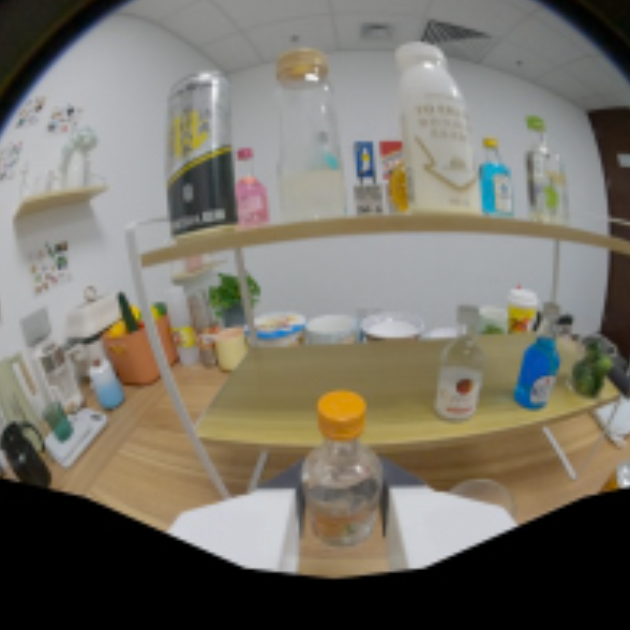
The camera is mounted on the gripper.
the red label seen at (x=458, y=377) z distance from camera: 0.193 meters
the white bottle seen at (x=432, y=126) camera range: 0.136 meters
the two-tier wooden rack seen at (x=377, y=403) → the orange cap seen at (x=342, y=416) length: 0.176 meters
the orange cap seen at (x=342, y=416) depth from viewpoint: 0.092 meters
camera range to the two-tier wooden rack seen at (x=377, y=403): 0.254 meters
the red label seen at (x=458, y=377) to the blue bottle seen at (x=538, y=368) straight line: 0.083 meters
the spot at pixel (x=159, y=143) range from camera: 1.057 meters
